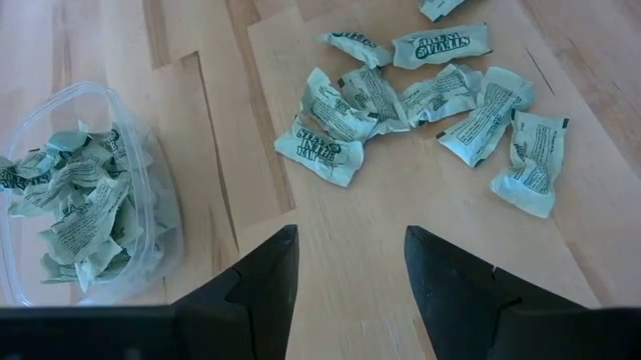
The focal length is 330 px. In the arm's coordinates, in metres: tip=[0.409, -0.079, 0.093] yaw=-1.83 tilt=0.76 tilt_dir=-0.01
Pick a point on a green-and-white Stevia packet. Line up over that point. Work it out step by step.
Green-and-white Stevia packet: at (433, 46)
Where the gripper would land: (375, 270)
Gap right in the image ≈ 0.047 m
Gap up in the image ≈ 0.132 m
Image right, in the arm's axes = (cos(yaw), sin(yaw)) = (cos(-1.83), sin(-1.83)) = (-0.256, -0.967)
Image up, in the arm's axes = (-sin(yaw), cos(yaw)) = (0.967, -0.256)
Move = gap right × image right + gap up × image up = 0.047 × (-0.256, -0.967) + 0.132 × (0.967, -0.256) = (0.116, -0.079) m
Target = tip + move = (0.409, -0.079) + (0.116, -0.079) = (0.525, -0.158) m
Distance to move = √(0.116² + (-0.079)²) = 0.140 m
Lined up before moving (within 0.02 m)? 0.140 ≥ 0.02, so no
